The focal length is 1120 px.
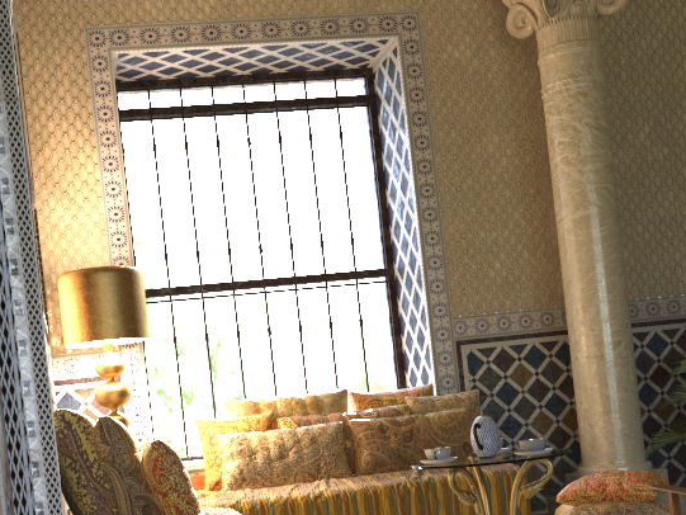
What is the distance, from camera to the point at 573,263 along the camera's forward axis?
35.2ft

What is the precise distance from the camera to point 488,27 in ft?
38.5

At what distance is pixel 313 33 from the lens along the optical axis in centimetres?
1127

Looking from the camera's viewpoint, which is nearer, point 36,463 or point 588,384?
point 36,463

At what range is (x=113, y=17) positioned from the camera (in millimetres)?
10832

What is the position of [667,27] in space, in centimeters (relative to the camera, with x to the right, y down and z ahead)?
(330, -231, 1219)

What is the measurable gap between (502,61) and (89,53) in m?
4.08

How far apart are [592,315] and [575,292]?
0.91 feet

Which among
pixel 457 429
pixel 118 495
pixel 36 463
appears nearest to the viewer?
pixel 36 463

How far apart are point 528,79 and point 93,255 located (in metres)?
4.69

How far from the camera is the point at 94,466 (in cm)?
596

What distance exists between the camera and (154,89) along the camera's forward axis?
1185 centimetres

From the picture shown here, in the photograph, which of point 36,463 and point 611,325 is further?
point 611,325

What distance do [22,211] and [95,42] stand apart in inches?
223

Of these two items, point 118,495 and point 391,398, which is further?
point 391,398

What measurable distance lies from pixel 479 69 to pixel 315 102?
5.74 feet

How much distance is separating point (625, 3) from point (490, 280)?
2809 millimetres

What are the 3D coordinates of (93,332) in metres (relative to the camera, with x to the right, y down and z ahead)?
(-2.08, 0.62, 9.23)

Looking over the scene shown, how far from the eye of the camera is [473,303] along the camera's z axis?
11.3 metres

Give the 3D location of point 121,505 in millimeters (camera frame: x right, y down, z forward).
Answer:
(-1207, 1344, 5951)

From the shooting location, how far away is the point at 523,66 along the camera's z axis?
11.7 meters

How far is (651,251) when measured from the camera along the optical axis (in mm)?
11789

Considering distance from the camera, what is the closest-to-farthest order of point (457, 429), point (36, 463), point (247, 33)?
point (36, 463), point (457, 429), point (247, 33)
